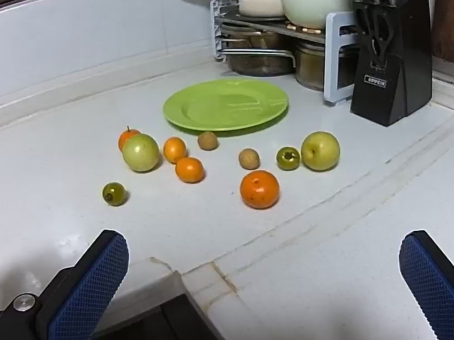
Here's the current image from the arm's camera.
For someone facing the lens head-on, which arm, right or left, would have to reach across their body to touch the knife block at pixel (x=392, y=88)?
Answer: right
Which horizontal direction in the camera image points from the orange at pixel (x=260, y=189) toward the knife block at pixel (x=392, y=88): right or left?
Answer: right
